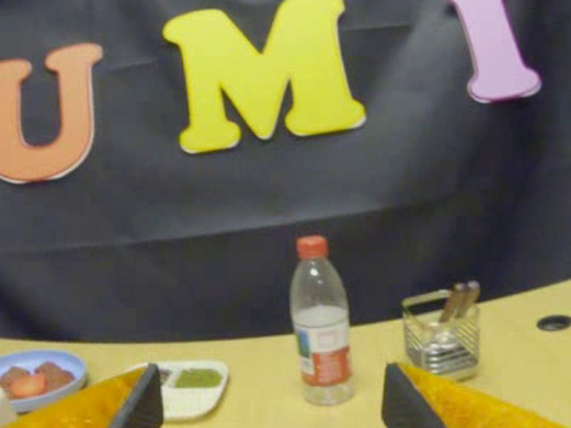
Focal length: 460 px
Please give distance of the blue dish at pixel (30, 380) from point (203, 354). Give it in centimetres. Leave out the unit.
29.1

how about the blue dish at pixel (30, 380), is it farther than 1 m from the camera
Nope.

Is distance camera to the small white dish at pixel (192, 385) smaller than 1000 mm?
Yep.

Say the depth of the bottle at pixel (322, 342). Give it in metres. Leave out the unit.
0.492

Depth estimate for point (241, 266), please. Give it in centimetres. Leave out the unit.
87.3

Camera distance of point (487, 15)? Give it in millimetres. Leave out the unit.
804

